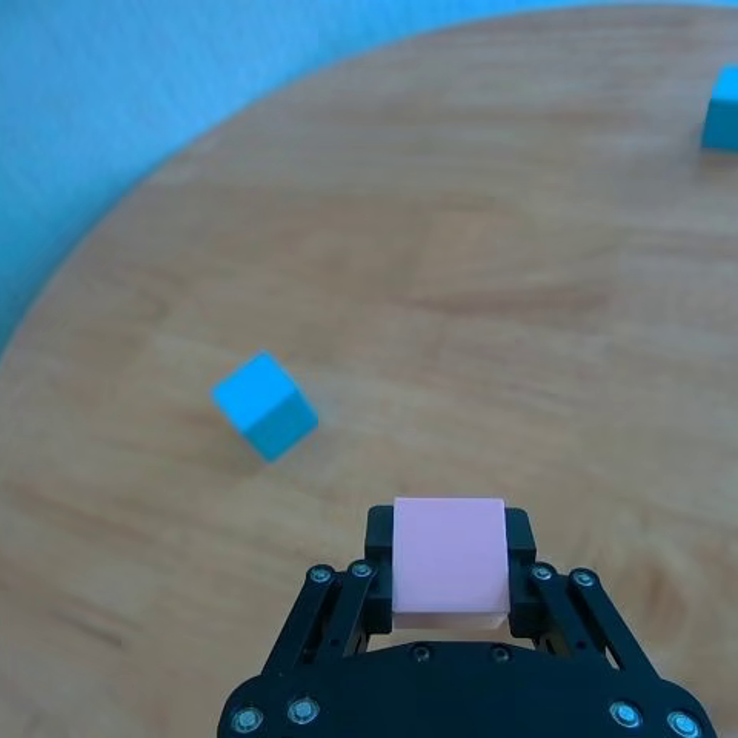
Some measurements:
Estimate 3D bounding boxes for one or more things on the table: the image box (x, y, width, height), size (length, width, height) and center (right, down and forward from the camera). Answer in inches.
1. blue cube: [212, 352, 106, 109]; [1.2, 1.2, 1.2]; [-1.8, 0.8, 11.0] in

